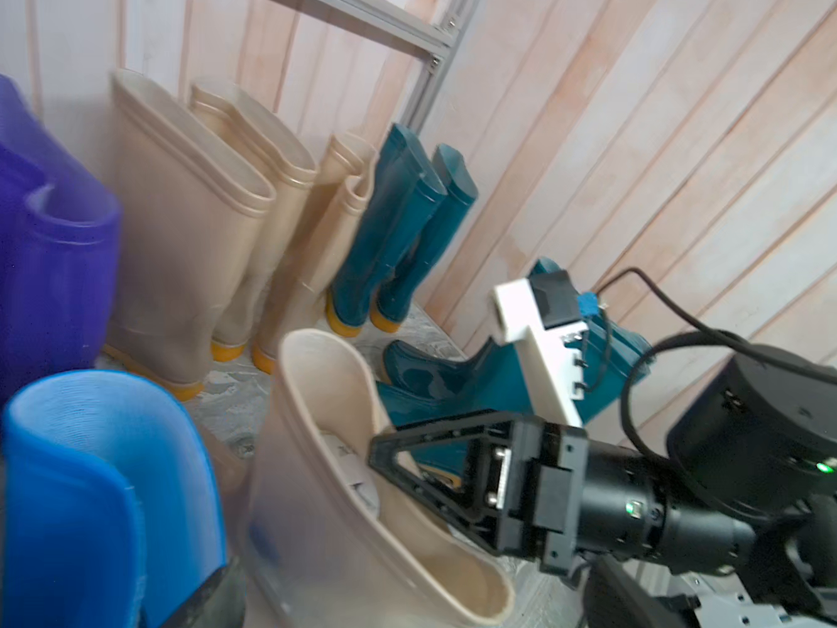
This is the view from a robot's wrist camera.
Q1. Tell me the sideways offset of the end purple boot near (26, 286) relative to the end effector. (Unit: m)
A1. Left: 0.220 meters.

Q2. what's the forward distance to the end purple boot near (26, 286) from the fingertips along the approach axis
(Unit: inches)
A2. About 6.4 inches.

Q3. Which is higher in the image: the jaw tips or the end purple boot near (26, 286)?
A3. The end purple boot near (26, 286).

